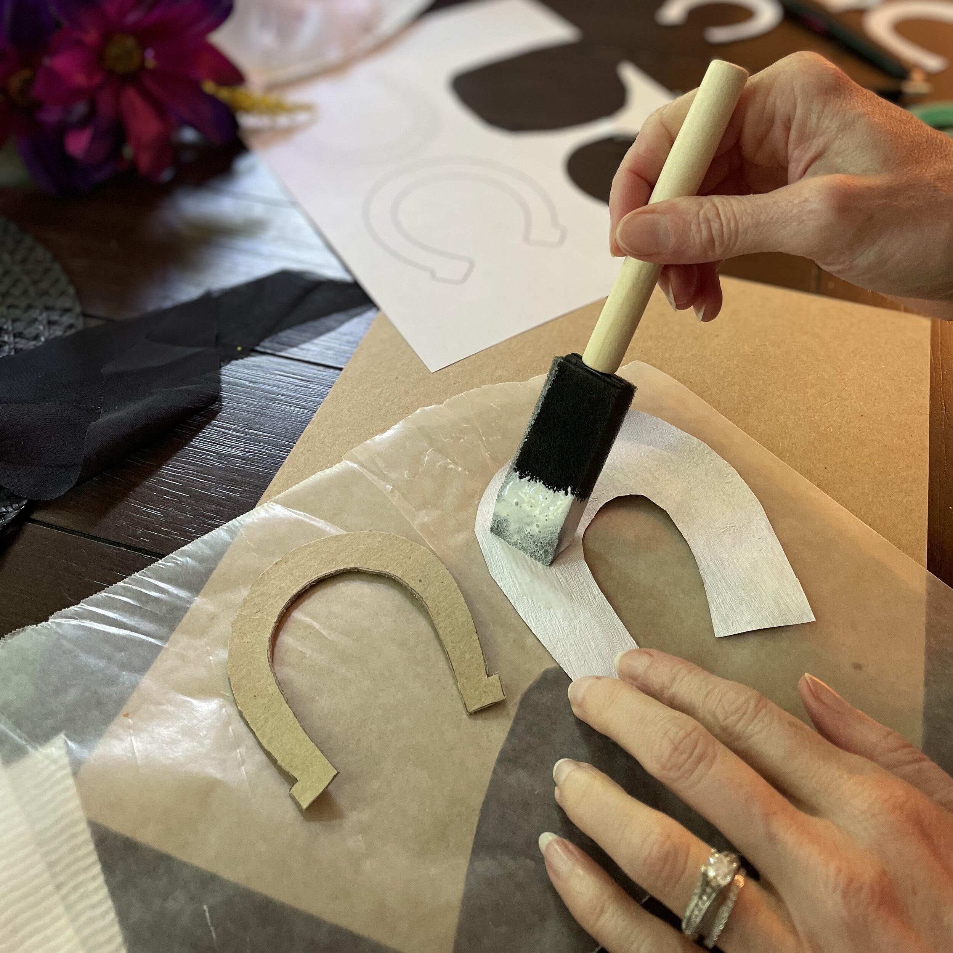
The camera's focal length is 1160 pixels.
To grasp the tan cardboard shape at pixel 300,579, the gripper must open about 67 mm.
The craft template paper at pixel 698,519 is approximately 80 mm in width.
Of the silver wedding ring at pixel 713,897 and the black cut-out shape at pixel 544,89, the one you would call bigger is the black cut-out shape.
